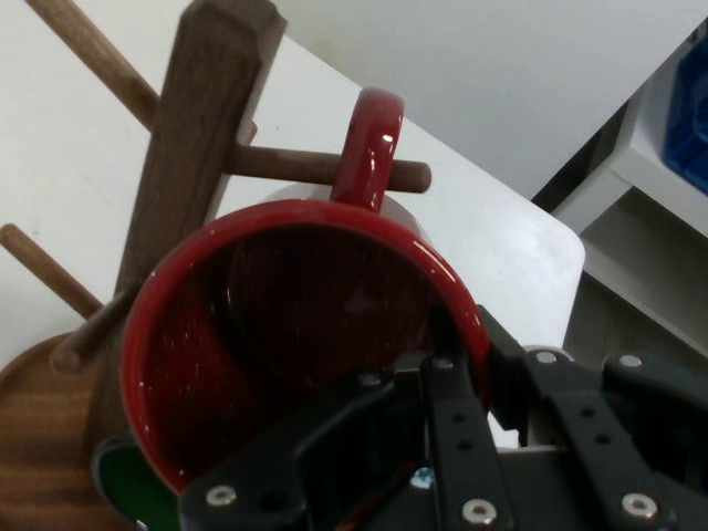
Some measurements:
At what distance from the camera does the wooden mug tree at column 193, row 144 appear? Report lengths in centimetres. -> Its depth is about 16.9 cm.
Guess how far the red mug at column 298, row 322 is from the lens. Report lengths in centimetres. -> The depth is 23.6 cm.
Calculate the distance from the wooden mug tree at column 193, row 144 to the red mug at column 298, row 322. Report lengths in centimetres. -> I get 8.7 cm.
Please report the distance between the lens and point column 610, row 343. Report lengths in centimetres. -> The camera is 143.1 cm from point column 610, row 343.
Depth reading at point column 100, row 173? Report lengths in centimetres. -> Approximately 49.1 cm.
